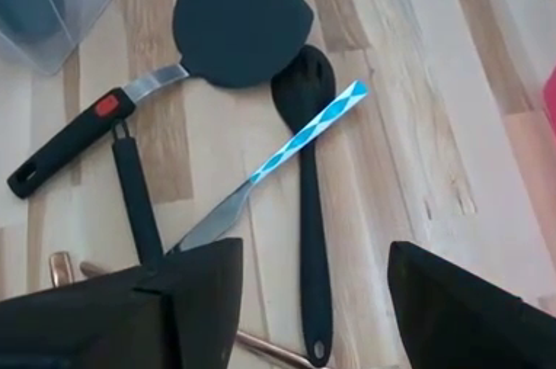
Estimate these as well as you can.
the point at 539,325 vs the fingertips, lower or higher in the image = lower
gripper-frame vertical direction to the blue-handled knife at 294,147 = down
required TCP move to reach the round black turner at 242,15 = left 1 inch, up 2 inches, forward 13 inches
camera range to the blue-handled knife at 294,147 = 15 inches
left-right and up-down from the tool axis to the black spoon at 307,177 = right 1 inch, down 3 inches
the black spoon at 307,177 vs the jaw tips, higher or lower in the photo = higher
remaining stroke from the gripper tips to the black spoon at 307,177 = 10 inches
